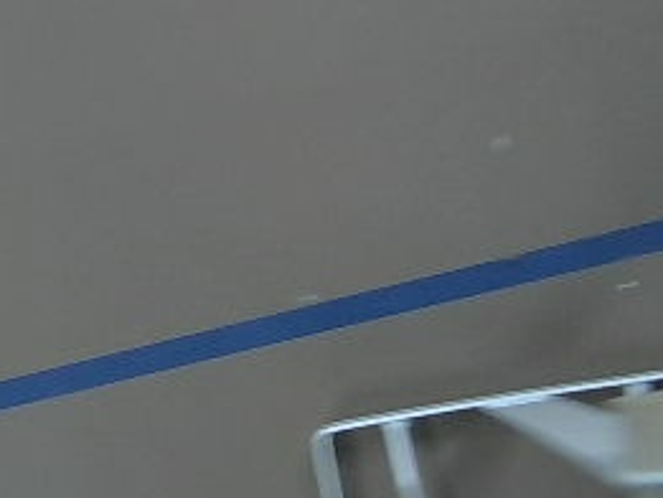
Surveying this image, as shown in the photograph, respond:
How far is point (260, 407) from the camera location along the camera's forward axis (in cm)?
41.0

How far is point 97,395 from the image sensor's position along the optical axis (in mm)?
410

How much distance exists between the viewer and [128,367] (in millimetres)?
411

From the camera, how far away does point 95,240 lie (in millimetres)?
415

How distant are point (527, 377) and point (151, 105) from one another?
160 mm

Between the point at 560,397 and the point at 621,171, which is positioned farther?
the point at 621,171

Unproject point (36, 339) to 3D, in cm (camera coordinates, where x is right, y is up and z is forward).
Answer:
(-10.5, -3.2, 41.3)

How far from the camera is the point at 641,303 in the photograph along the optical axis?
1.345 feet

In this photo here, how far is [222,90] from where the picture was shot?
41.7cm

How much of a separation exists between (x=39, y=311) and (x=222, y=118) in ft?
0.313

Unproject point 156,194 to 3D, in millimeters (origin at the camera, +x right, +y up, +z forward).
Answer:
(-62, 19, 416)

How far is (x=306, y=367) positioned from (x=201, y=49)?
0.118m

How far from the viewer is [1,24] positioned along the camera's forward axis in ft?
1.370

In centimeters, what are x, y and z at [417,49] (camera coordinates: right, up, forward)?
(2.9, 7.0, 41.8)

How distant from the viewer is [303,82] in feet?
1.370

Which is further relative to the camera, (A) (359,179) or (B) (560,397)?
(A) (359,179)

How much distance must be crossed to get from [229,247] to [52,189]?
0.068 meters

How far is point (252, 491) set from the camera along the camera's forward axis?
1.347 ft
